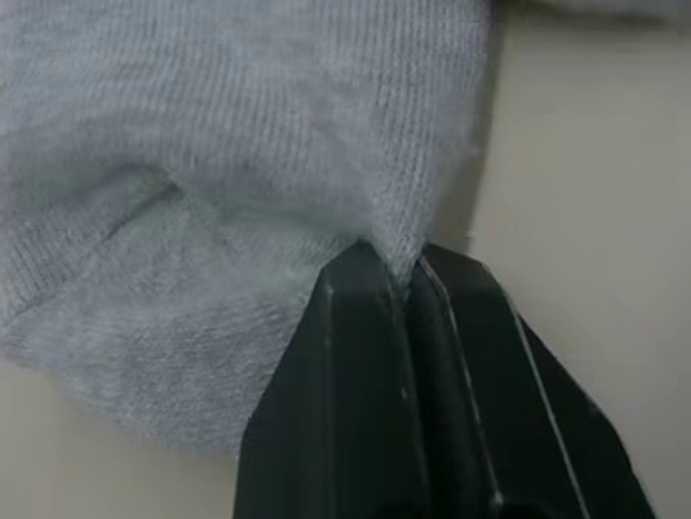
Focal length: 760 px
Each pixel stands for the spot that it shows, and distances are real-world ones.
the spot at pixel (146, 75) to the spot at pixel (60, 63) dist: 1.5 cm
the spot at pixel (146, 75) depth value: 9.8 cm
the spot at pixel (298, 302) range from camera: 9.3 cm
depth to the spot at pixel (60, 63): 10.3 cm
